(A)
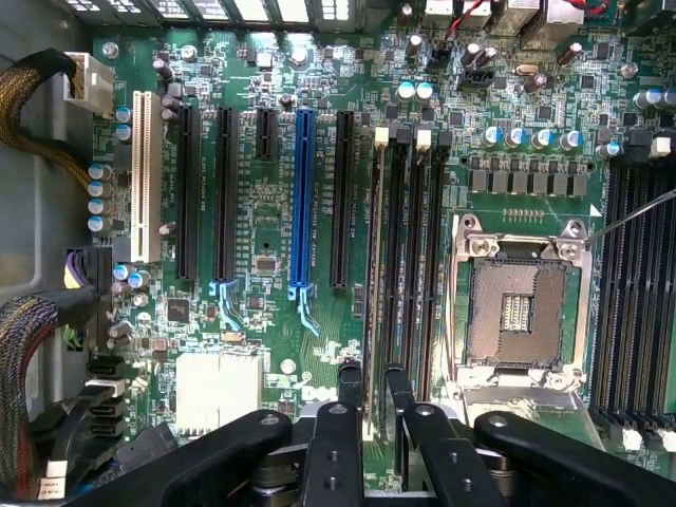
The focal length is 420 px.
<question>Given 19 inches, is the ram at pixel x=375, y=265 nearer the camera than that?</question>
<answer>yes</answer>
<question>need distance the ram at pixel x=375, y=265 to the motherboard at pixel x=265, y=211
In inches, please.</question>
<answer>approx. 2.6 inches</answer>
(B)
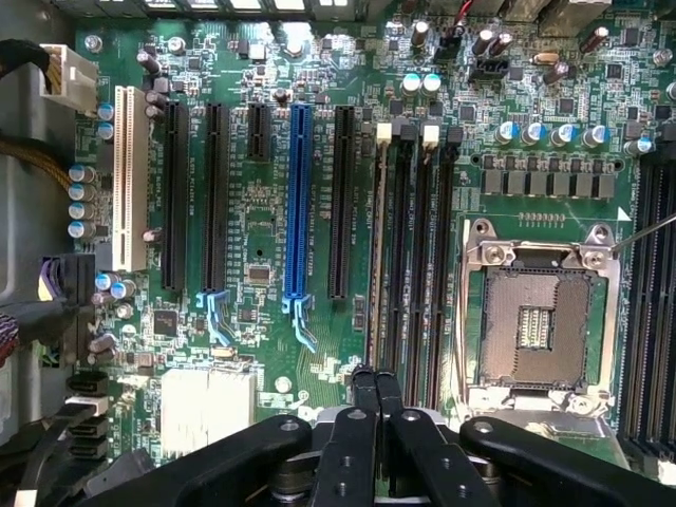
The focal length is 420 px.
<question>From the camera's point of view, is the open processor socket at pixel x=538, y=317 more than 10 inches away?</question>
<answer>no</answer>
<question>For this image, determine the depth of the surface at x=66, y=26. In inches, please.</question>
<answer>approx. 8.0 inches</answer>
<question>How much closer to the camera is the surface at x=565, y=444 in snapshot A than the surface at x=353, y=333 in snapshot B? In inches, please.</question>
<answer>4.5 inches</answer>
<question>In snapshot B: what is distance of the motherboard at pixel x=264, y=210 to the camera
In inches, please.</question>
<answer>approx. 8.1 inches</answer>
